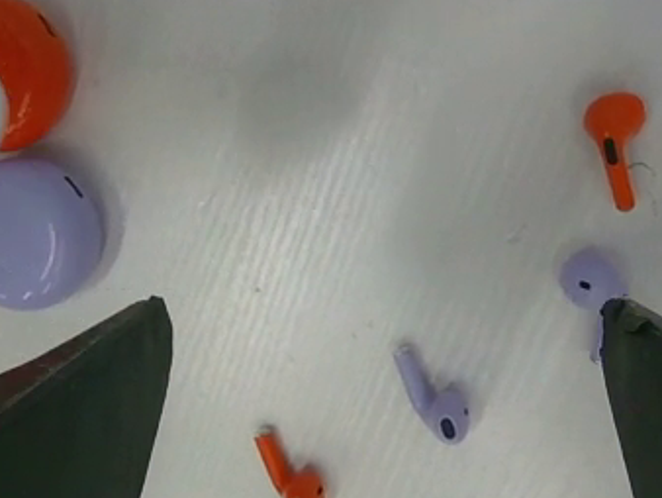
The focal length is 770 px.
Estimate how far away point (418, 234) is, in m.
0.230
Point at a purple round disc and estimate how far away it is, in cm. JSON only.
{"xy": [26, 236], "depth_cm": 23.3}
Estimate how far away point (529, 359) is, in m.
0.230
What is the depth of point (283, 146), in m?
0.234
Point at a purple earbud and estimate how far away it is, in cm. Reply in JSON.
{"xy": [443, 410], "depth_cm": 22.5}
